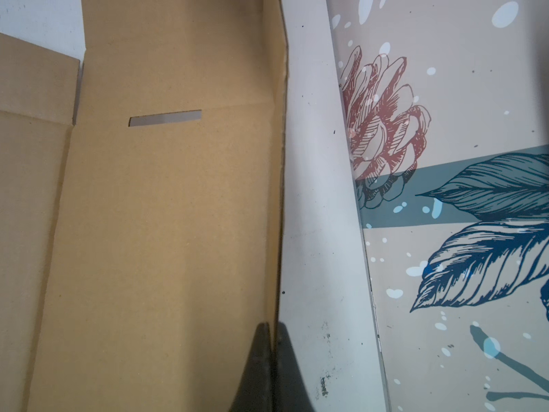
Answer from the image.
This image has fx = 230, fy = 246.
The back wall seen at 478,106 is how far from the camera? In cm, please. Answer in a sentence.
Answer:
The camera sees the back wall seen at 478,106 at a depth of 30.8 centimeters.
Find the real distance, not the image one, between the back wall seen at 478,106 and point 20,81. In cm, please. Answer in a sentence.
Answer:
The actual distance between the back wall seen at 478,106 and point 20,81 is close to 46.7 centimeters.
Looking at this photo, what's the depth of point 448,377? In cm, please. Tell me briefly.
Answer:
Point 448,377 sits 37.9 centimeters from the camera.
Estimate the true distance between point 159,107 and point 475,311. In cm, please. Tell me briefly.
Answer:
The distance from point 159,107 to point 475,311 is 46.2 centimeters.
Does point 354,153 appear closer to the camera than point 159,107 in this picture?
Answer:
no
